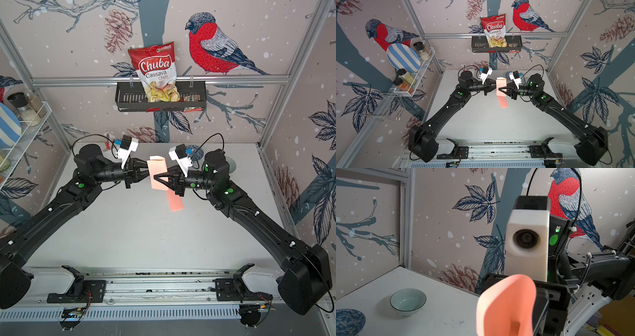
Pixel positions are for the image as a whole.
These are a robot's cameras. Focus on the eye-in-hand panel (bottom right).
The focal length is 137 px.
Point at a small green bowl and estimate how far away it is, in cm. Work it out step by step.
Location: (407, 299)
Edge pixels: (398, 291), (418, 309)
Size in pixels = sqrt((418 - 398)^2 + (309 - 291)^2) = 27 px
Physical size: about 9.9 cm
Distance = focal length * physical size / size in pixels = 137 * 9.9 / 27 = 50.2 cm
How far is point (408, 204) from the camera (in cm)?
65.2
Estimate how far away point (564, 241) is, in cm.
21.6
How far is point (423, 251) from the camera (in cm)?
76.4
